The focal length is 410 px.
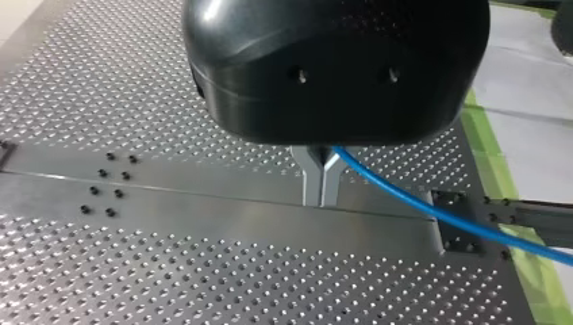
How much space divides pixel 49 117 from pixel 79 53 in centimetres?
16.3

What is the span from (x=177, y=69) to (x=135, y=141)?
180 millimetres

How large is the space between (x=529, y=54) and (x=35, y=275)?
3.200 ft

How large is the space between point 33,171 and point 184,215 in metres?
0.209

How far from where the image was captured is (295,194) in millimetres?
556

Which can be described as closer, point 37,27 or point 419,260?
point 419,260

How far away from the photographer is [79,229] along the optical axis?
48.5 cm

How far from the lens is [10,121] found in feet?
1.924

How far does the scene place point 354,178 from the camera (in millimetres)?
589

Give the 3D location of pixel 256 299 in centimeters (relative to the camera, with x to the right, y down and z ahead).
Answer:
(-3.9, 13.7, 45.3)

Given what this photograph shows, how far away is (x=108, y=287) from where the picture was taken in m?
0.449

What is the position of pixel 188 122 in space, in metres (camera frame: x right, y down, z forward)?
(-0.156, -0.080, 0.624)

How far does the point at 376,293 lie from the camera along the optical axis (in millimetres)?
474

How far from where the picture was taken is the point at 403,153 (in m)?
0.632

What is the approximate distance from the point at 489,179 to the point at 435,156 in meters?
0.084

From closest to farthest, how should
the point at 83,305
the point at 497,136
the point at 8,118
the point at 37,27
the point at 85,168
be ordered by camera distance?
1. the point at 83,305
2. the point at 85,168
3. the point at 8,118
4. the point at 497,136
5. the point at 37,27

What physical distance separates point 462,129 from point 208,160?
1.379 feet

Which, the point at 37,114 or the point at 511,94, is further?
the point at 511,94

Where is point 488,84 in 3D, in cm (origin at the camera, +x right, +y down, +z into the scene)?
(37.6, -17.3, 78.6)

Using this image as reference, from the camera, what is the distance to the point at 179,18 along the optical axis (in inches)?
31.97

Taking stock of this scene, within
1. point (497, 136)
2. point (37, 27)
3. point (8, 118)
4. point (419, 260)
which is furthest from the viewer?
point (37, 27)

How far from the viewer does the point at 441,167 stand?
0.622m

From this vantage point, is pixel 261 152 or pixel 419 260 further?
pixel 261 152
